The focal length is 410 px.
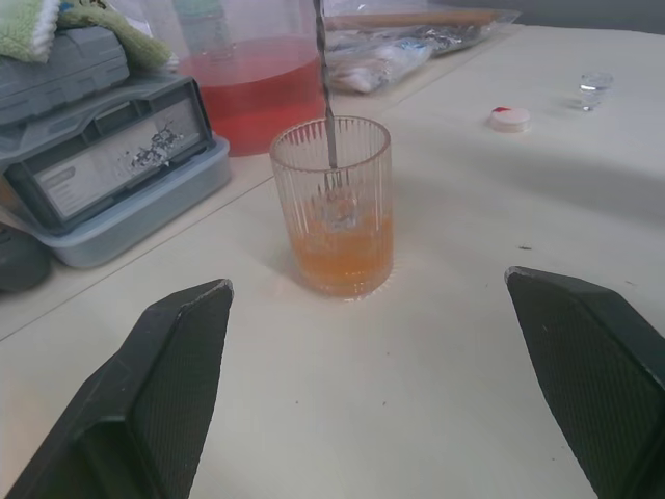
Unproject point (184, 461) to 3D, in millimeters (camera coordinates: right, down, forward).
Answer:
(-25, 36, 69)

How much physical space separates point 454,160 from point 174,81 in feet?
0.833

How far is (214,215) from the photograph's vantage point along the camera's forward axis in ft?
1.175

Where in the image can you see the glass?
(333, 203)

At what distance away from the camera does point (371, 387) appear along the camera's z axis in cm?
21.2

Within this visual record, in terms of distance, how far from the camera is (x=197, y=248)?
0.326 metres

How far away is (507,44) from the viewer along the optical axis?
0.592 metres

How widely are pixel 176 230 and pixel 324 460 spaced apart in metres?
0.235

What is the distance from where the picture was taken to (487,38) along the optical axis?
0.612 metres

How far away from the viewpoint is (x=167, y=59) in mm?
363

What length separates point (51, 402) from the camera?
229mm

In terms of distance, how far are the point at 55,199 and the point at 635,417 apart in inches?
13.39

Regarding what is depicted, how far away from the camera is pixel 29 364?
254 mm

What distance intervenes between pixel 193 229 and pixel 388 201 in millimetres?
186

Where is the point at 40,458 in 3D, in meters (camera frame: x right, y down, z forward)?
(-0.039, 0.028, 0.054)

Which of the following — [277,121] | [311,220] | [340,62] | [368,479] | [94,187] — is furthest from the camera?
[340,62]

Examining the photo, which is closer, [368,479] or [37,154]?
[368,479]

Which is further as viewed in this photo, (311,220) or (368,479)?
(311,220)
